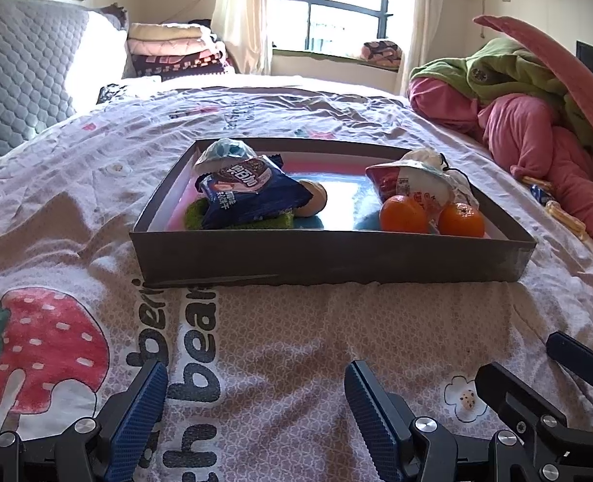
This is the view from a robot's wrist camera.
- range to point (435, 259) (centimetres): 18.5
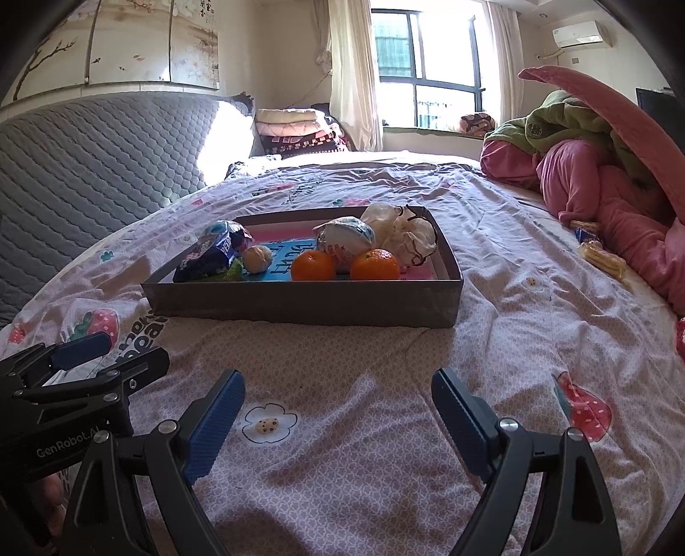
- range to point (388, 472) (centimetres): 10.4
